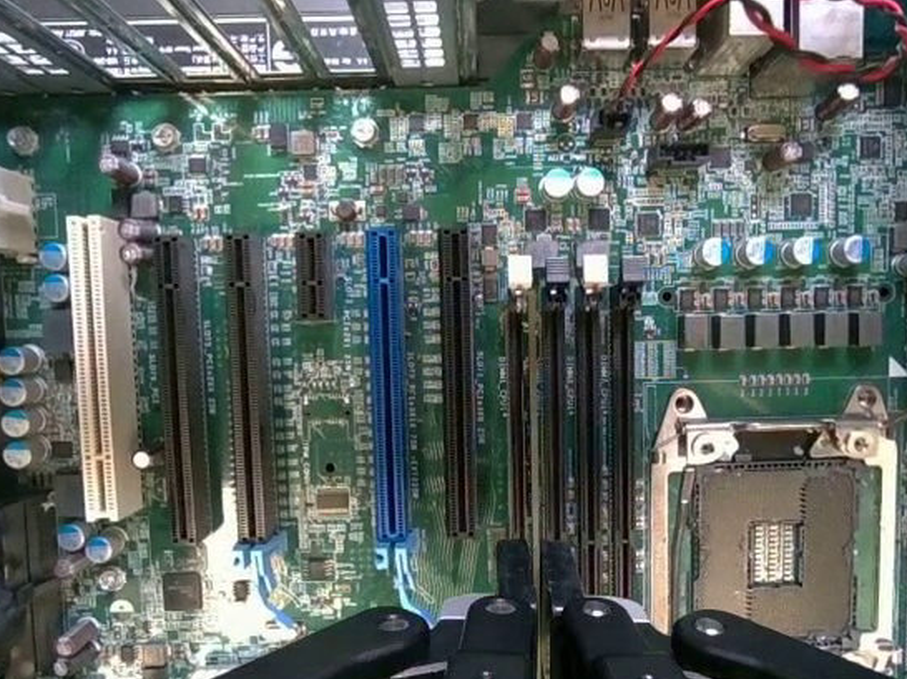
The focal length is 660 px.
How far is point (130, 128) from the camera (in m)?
0.192
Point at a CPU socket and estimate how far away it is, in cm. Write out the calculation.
Location: (774, 545)
Endpoints: (650, 518), (896, 518)
Span in the image = 896 - 650 = 246 px
Physical span ≈ 7.7 cm
Depth = focal length × physical span / span in the image = 660 × 7.7 / 246 = 20.7 cm
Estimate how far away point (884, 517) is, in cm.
20.1
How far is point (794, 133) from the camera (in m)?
0.194
